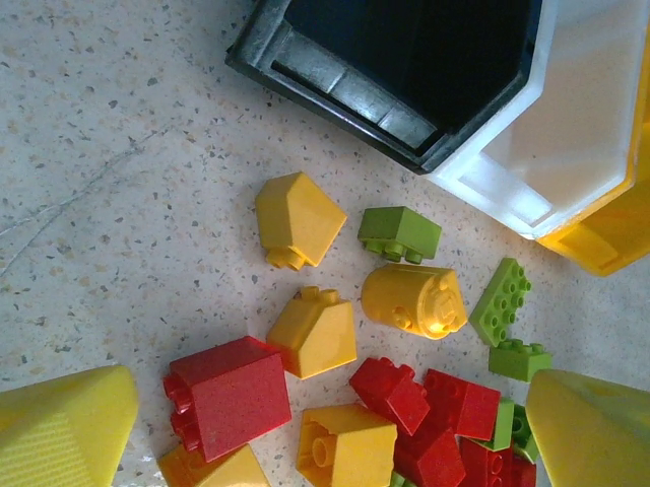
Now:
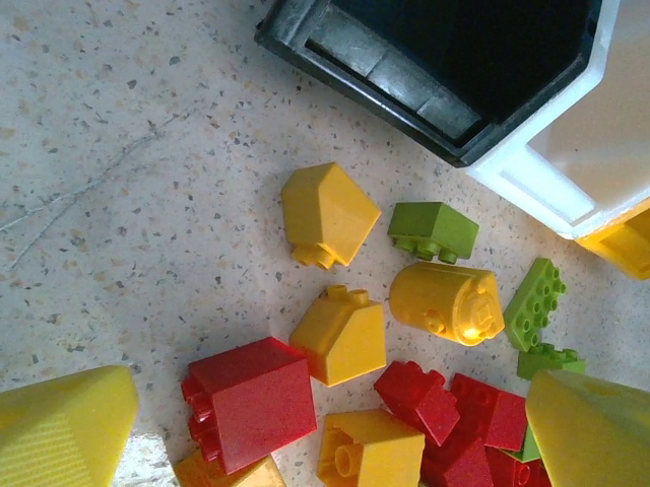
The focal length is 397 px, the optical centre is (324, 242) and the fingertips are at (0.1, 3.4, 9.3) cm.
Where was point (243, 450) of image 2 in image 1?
[221, 439]
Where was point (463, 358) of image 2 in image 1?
[435, 354]
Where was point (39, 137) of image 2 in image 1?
[26, 154]
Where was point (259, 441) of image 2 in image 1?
[236, 431]
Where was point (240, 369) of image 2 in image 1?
[218, 365]
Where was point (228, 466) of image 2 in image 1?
[208, 454]
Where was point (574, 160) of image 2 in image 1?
[532, 166]
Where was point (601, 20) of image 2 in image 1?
[539, 41]
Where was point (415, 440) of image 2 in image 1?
[387, 430]
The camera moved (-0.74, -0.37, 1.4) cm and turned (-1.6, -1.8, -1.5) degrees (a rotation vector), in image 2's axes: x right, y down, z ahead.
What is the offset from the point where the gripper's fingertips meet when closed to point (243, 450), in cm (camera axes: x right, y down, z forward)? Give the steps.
In image 1: (221, 439)
Lens distortion: small
Corrected for the turn = (221, 439) rotated by (1.6, 1.8, 1.5) degrees = (231, 421)
Disparity in y = 421 - 450 = -29 px
Pixels from centre = 421 - 242 = 179 px
Depth = (focal length * move down - pixels from centre * move ahead) / disparity = (397 * (-0.37) - 179 * 1.4) / (-29) = (-146.89 - 250.6) / (-29) = -397.49 / (-29) = 13.7 cm
Right of the camera: about -2.9 cm
Down from the camera: about 7.3 cm
From the fingertips = (right, down, depth) - fingertips = (-2.9, 7.3, 13.7) - (0.1, 3.4, 9.3) = (-3.0, 3.9, 4.4) cm
If I closed now, would that point be between the fingertips? no
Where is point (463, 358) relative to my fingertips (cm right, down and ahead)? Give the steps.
In image 1: (435, 354)
Lens distortion: small
Corrected for the turn = (435, 354) rotated by (1.6, 1.8, 1.5) degrees = (445, 346)
Disparity in x = 445 - 463 = -18 px
Pixels from centre = 445 - 324 = 121 px
Depth = (focal length * move right - pixels from centre * move ahead) / disparity = (397 * (-0.74) - 121 * 1.4) / (-18) = (-293.78 - 169.4) / (-18) = -463.18 / (-18) = 25.7 cm
Right of the camera = (x - centre x) * depth / focal length = (463 - 324) * 25.7 / 397 = 9.0 cm
Down from the camera = (y - centre y) * depth / focal length = (358 - 242) * 25.7 / 397 = 7.5 cm
From the fingertips = (right, down, depth) - fingertips = (9.0, 7.5, 25.7) - (0.1, 3.4, 9.3) = (8.9, 4.1, 16.4) cm
If I closed now, would that point be between the fingertips? no
